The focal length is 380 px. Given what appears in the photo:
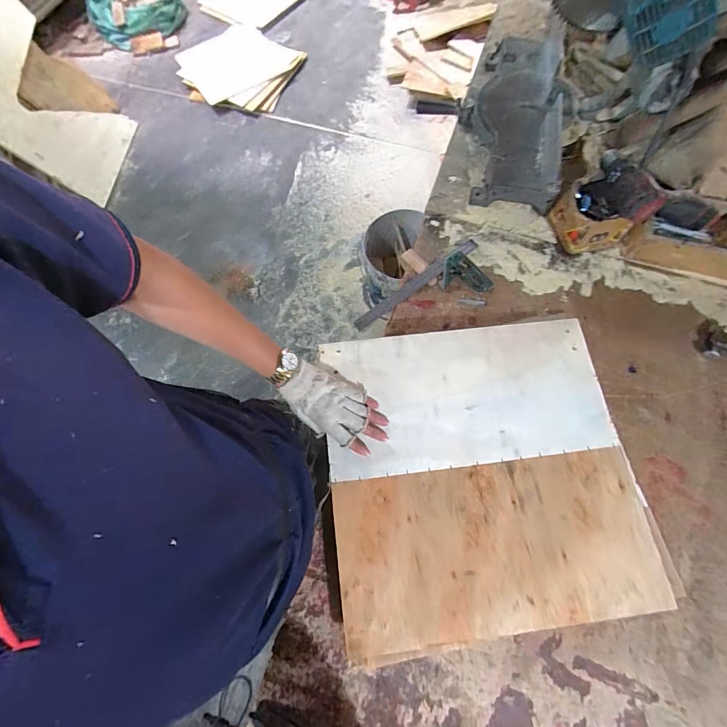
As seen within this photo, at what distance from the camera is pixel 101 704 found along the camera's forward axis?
0.673 feet

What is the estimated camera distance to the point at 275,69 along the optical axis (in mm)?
1862

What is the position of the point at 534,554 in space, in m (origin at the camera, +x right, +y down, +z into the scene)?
(0.246, 0.274, 0.548)

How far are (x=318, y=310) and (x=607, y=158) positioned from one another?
106.0cm

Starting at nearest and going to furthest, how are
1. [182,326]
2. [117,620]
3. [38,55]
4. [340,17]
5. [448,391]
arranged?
[117,620]
[182,326]
[448,391]
[38,55]
[340,17]

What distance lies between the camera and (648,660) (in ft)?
1.73

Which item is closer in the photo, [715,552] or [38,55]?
[715,552]

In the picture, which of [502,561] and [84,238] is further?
[502,561]

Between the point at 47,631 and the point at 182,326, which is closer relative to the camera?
the point at 47,631

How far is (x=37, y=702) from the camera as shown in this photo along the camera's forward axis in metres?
0.17

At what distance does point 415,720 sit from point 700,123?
1.05 meters

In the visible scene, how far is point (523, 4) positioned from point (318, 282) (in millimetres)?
1004

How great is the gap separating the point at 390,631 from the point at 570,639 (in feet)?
0.84

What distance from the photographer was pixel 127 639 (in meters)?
0.22

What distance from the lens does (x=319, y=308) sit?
1.53 meters

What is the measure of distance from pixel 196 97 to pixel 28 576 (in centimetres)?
229.2

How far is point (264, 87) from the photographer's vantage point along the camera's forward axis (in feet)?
6.00

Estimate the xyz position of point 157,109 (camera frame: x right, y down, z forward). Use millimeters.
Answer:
(-1001, -1237, 1864)

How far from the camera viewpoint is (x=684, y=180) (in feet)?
2.27

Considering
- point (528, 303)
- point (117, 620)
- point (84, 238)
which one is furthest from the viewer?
point (528, 303)

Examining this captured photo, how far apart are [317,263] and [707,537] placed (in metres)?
1.40

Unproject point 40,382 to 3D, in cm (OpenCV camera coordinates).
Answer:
(-17.1, 1.0, 20.2)

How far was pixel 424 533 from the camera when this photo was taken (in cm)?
55.7
